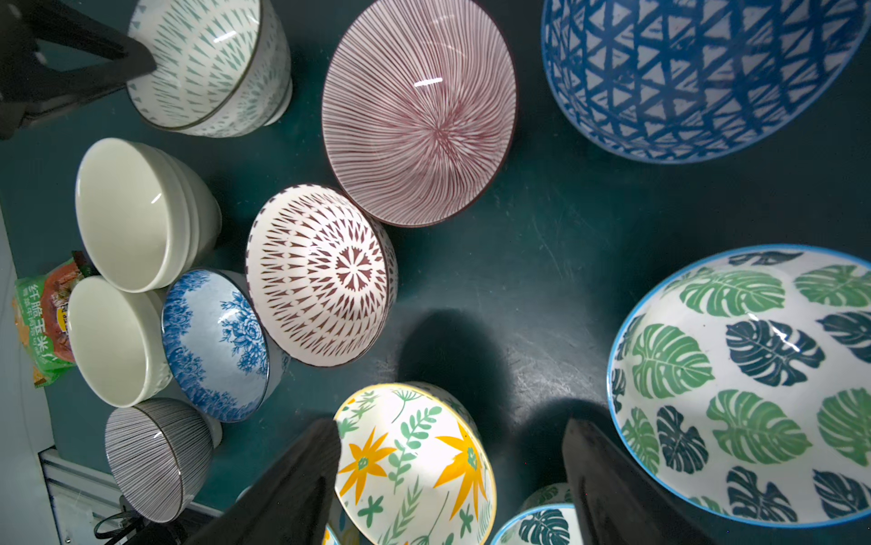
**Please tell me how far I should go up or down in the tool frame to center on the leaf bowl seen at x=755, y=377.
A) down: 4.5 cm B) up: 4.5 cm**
A

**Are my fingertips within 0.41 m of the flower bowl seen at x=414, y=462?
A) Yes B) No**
A

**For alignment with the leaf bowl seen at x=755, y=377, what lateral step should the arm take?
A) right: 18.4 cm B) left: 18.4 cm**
A

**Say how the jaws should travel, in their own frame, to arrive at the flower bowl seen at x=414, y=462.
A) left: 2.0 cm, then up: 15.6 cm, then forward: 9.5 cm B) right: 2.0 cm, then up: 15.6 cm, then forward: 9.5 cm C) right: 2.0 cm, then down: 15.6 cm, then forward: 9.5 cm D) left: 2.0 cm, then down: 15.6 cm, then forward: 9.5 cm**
D

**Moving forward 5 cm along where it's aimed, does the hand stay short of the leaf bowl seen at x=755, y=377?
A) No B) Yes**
B

